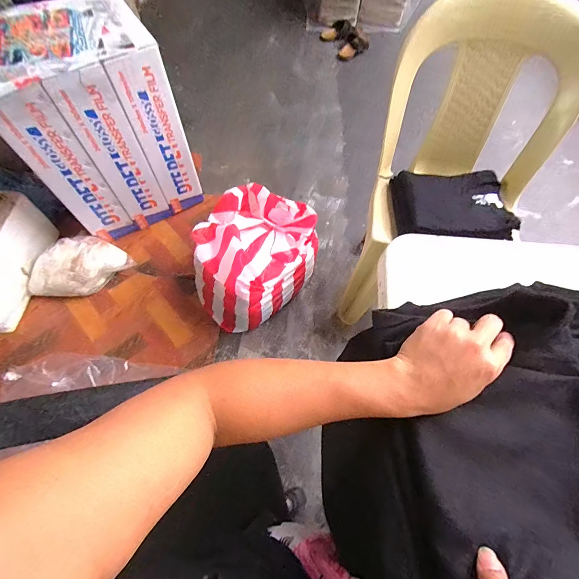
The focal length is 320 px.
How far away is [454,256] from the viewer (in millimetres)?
455

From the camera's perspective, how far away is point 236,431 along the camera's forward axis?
0.313m

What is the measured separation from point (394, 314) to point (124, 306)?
1.177 meters

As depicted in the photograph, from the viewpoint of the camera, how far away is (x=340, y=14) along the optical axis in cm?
209.2

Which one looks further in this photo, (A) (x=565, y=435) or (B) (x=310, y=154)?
(B) (x=310, y=154)

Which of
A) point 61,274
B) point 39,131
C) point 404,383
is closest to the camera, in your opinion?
point 404,383

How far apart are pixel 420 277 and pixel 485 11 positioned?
2.232 feet

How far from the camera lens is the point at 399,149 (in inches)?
42.32

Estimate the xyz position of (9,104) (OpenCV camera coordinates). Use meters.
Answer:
(-0.693, -0.458, 0.799)

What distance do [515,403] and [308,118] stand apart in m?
1.788

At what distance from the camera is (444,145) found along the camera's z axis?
35.92 inches

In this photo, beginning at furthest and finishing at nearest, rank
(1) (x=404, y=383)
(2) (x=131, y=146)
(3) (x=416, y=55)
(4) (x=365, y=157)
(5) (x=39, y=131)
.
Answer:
(4) (x=365, y=157), (2) (x=131, y=146), (5) (x=39, y=131), (3) (x=416, y=55), (1) (x=404, y=383)

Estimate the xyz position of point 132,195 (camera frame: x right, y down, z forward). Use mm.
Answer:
(-604, -359, 1238)

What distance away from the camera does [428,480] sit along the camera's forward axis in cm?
30.9

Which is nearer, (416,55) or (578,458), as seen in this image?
(578,458)

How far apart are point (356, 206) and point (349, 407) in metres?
1.300

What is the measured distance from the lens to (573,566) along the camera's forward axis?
0.905 ft

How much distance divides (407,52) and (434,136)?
24.0cm

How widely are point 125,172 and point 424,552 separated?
1.275 metres

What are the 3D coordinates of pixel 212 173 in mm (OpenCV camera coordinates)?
(-383, -573, 1595)

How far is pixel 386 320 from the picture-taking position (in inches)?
15.20

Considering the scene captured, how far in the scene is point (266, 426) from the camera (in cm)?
31.1

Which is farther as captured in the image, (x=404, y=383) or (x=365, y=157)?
(x=365, y=157)
